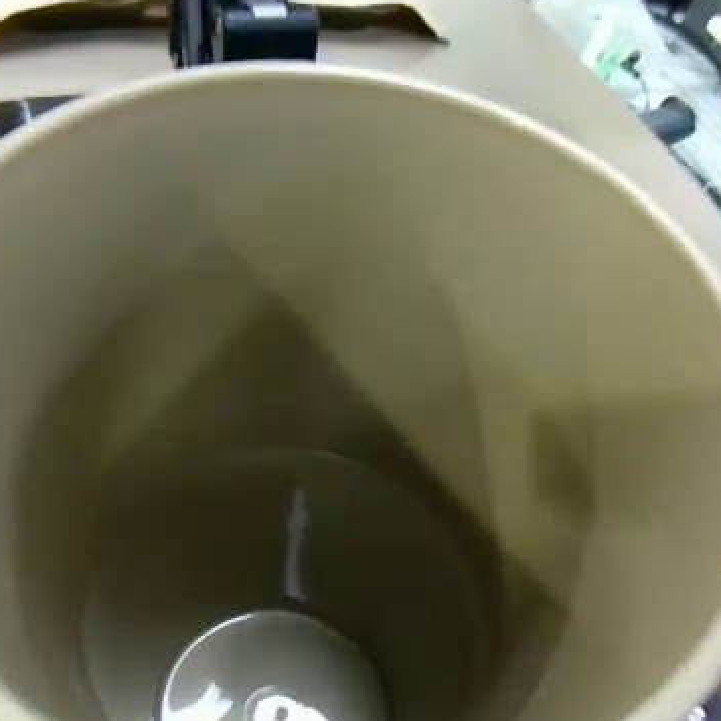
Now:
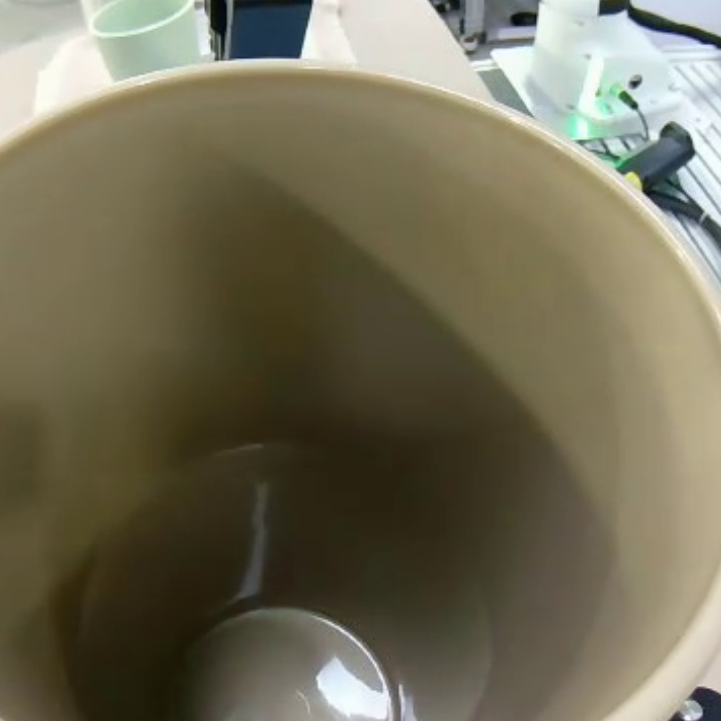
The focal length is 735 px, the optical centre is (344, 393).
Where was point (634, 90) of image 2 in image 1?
[634, 64]
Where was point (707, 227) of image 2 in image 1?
[714, 197]
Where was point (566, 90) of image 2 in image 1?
[566, 48]
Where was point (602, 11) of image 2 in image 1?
out of view
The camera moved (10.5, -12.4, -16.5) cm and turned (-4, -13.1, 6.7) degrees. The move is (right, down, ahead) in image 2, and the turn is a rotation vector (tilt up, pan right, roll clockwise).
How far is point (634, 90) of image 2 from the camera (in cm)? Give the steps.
In image 1: (634, 64)
Lens distortion: too large to triangulate
Depth ≈ 85.0 cm
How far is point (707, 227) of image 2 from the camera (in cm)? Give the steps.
In image 1: (714, 197)
Lens distortion: too large to triangulate
Depth ≈ 75.5 cm
